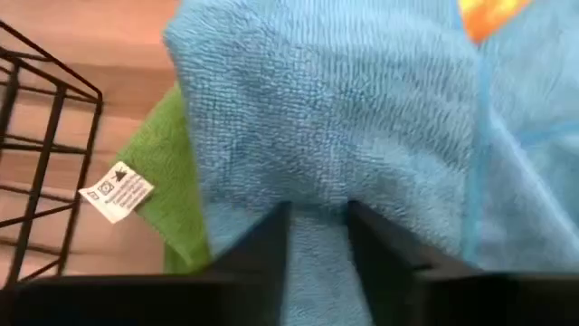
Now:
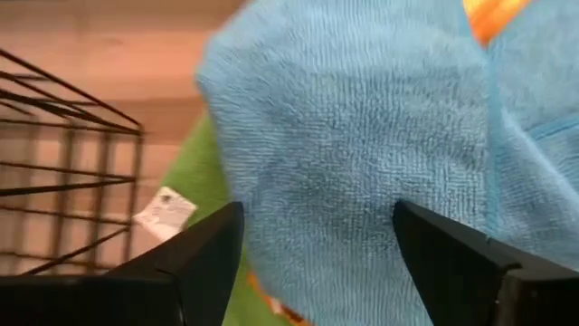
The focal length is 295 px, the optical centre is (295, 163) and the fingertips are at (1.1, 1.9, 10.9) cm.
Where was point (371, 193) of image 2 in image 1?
[347, 181]
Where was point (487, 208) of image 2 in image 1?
[464, 211]
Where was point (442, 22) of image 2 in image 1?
[436, 14]
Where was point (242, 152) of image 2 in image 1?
[212, 124]
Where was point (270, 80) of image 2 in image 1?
[250, 47]
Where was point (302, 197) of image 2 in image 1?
[275, 179]
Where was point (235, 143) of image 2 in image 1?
[206, 114]
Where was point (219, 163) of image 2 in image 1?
[186, 138]
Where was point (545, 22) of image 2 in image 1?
[537, 28]
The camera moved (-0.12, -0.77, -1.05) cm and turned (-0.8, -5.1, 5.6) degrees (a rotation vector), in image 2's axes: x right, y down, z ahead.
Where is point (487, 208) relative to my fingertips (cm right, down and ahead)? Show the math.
Match in image 1: (464, 211)
Lens distortion: small
Corrected for the turn = (464, 211) rotated by (0.8, 5.1, -5.6) degrees = (504, 190)
Shift in y = 190 - 208 = -18 px
Pixels from centre = 190 - 163 = 27 px
Depth = (focal length × move down - pixels from centre × move ahead) / shift = (295 × (-0.77) - 27 × (-1.05)) / (-18) = (-227.15 - (-28.35)) / (-18) = -198.8 / (-18) = 11.0 cm
Right of the camera = (x - centre x) × depth / focal length = (487 - 295) × 11.0 / 295 = 7.2 cm
Down from the camera = (y - centre y) × depth / focal length = (208 - 163) × 11.0 / 295 = 1.7 cm
From the fingertips = (right, down, depth) - fingertips = (7.2, 1.7, 11.0) - (1.1, 1.9, 10.9) = (6.1, -0.2, 0.1) cm
Between the fingers? no
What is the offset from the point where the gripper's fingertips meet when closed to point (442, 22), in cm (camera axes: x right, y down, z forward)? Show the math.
Match in image 1: (436, 14)
Lens distortion: small
Corrected for the turn = (436, 14) rotated by (0.8, 5.1, -5.6) degrees = (454, -13)
Shift in y = -13 - 22 = -35 px
Pixels from centre = -13 - 163 = -176 px
Depth = (focal length × move down - pixels from centre × move ahead) / shift = (295 × (-0.77) - (-176) × (-1.05)) / (-35) = (-227.15 - 184.8) / (-35) = -411.95 / (-35) = 11.8 cm
Right of the camera = (x - centre x) × depth / focal length = (442 - 295) × 11.8 / 295 = 5.9 cm
Down from the camera = (y - centre y) × depth / focal length = (22 - 163) × 11.8 / 295 = -5.6 cm
From the fingertips = (right, down, depth) - fingertips = (5.9, -5.6, 11.8) - (1.1, 1.9, 10.9) = (4.8, -7.5, 0.9) cm
Between the fingers? no
